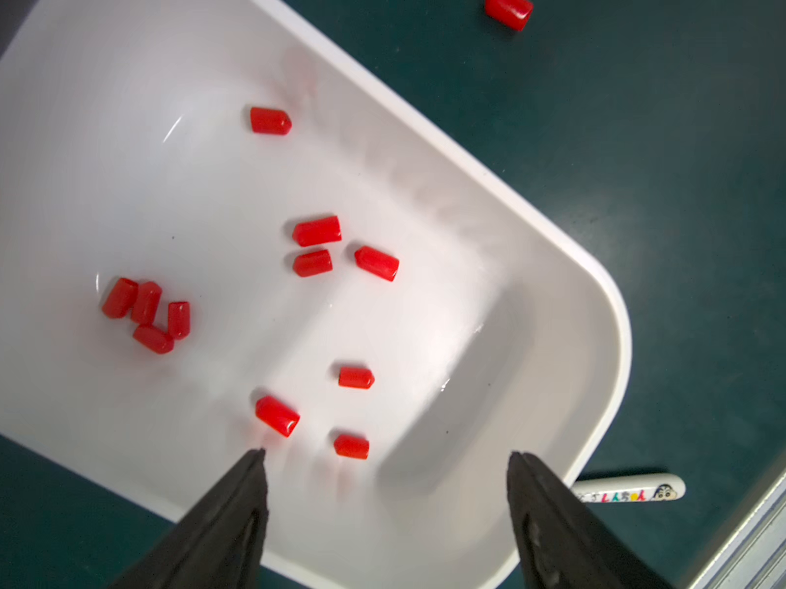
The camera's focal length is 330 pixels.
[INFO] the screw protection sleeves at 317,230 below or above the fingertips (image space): above
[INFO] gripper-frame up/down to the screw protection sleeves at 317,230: up by 4 cm
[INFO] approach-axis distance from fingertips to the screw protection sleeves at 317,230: 10 cm
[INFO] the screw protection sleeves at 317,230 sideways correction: left by 4 cm
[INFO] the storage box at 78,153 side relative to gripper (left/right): left
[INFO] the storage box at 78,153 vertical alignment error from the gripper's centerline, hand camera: up by 7 cm
